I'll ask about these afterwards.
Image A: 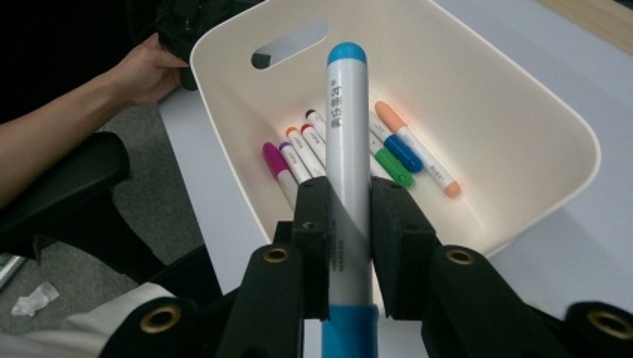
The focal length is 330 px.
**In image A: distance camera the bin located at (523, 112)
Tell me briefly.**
209 millimeters from the camera.

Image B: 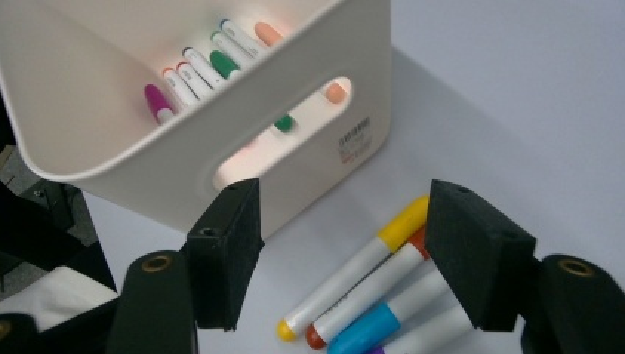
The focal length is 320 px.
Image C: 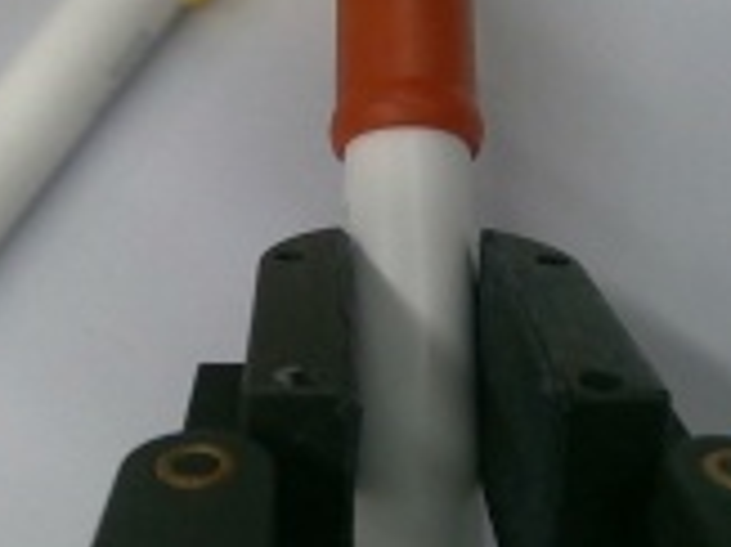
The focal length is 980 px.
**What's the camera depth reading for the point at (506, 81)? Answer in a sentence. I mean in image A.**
That's 210 millimeters.

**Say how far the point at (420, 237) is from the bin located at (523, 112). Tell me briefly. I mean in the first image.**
About 190 millimeters apart.

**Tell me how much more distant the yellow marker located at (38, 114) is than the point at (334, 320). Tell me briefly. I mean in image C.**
Close to 55 millimeters.

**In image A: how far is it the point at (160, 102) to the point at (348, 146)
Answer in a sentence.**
My estimate is 440 millimeters.

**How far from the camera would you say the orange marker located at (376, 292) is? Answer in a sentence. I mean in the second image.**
It's about 201 millimeters away.

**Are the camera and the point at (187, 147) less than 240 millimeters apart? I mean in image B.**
yep

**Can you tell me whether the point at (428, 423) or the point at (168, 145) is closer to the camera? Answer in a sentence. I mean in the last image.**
That's the point at (428, 423).

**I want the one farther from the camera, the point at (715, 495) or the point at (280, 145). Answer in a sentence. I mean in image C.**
The point at (280, 145) is further.

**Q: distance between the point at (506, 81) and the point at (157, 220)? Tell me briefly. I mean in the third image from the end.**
Roughly 1234 millimeters.

